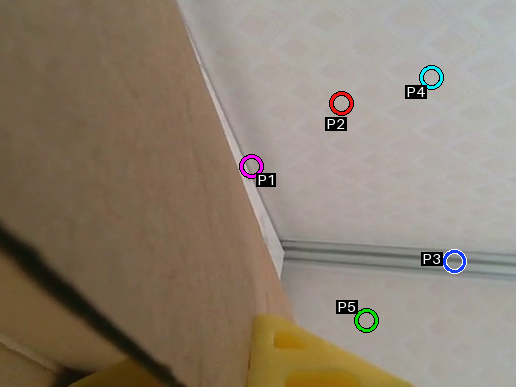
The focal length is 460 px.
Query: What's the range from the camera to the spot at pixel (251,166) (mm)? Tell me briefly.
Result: Close to 670 mm.
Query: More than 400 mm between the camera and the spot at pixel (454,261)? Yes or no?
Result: Yes
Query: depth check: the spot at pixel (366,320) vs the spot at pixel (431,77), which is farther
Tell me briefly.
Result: The spot at pixel (366,320) is more distant.
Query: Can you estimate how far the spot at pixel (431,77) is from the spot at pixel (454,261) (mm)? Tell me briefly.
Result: Roughly 431 mm in a straight line.
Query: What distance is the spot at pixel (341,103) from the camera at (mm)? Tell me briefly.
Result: Depth: 515 mm.
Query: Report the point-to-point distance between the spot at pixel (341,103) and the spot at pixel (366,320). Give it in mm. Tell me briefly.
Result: 429 mm
